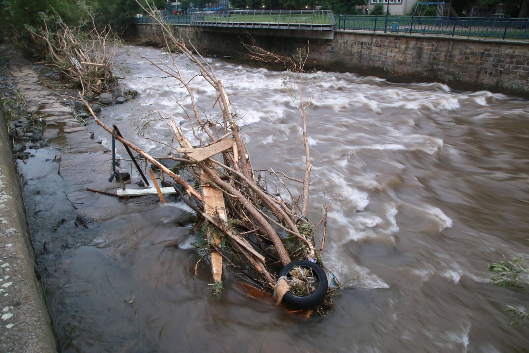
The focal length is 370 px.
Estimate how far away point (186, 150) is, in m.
4.938
